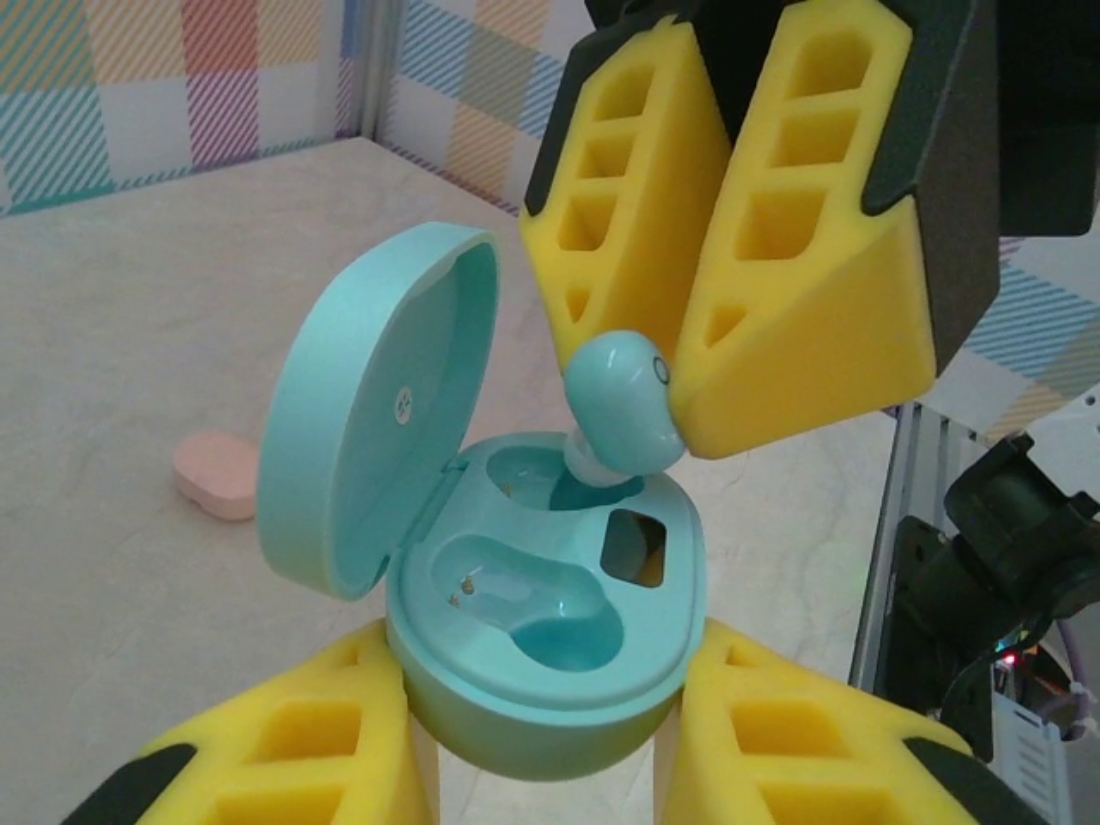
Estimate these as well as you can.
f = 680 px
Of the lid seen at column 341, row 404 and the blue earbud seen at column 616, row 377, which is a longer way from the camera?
The blue earbud lies farther out.
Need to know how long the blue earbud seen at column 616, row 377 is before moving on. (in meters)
0.020 m, roughly.
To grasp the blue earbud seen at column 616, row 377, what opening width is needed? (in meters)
Looks like 0.013 m.
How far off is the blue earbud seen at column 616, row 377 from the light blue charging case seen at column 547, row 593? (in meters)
Roughly 0.029 m.
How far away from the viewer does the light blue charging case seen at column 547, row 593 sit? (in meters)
Approximately 0.085 m.
